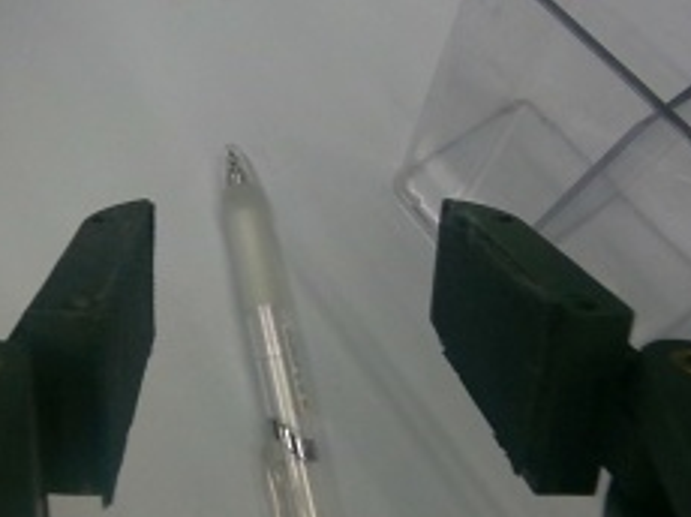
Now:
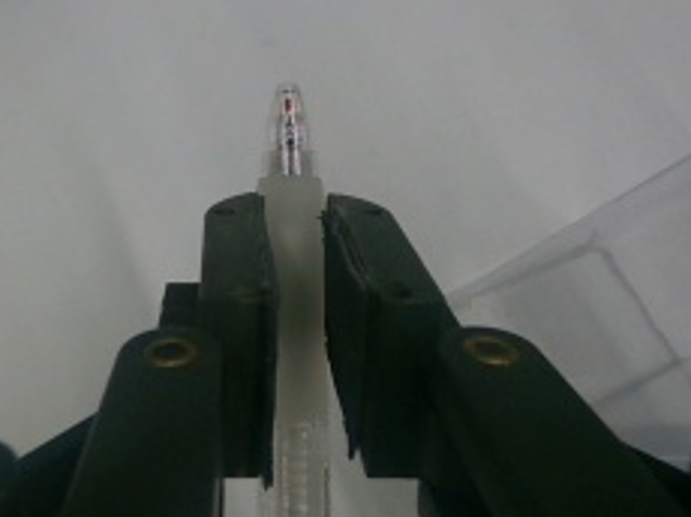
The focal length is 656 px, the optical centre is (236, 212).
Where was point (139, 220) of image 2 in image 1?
[149, 157]
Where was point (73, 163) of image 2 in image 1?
[92, 126]
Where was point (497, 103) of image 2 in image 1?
[427, 8]
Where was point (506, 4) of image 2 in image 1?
out of view
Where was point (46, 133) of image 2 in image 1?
[68, 108]
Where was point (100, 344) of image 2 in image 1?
hidden
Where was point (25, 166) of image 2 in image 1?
[56, 135]
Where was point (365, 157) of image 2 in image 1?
[321, 73]
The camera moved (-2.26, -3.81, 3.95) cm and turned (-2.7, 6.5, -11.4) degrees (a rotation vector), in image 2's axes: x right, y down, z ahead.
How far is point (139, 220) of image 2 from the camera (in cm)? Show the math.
Match in image 1: (149, 157)
Lens distortion: small
With the camera's turn undone = (149, 157) rotated by (2.7, -6.5, 11.4) degrees = (88, 100)
Parallax in y = 100 - 220 = -120 px
Pixels from centre = 100 - 212 = -112 px
Depth = (focal length * move down - pixels from centre * move ahead) / parallax = (656 * (-3.81) - (-112) * 3.95) / (-120) = (-2499.36 - (-442.4)) / (-120) = -2056.96 / (-120) = 17.1 cm
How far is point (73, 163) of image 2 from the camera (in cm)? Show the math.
Match in image 1: (92, 126)
Lens distortion: small
With the camera's turn undone = (92, 126) rotated by (2.7, -6.5, 11.4) degrees = (35, 56)
Parallax in y = 56 - 163 = -107 px
Pixels from centre = 56 - 212 = -156 px
Depth = (focal length * move down - pixels from centre * move ahead) / parallax = (656 * (-3.81) - (-156) * 3.95) / (-107) = (-2499.36 - (-616.2)) / (-107) = -1883.16 / (-107) = 17.6 cm
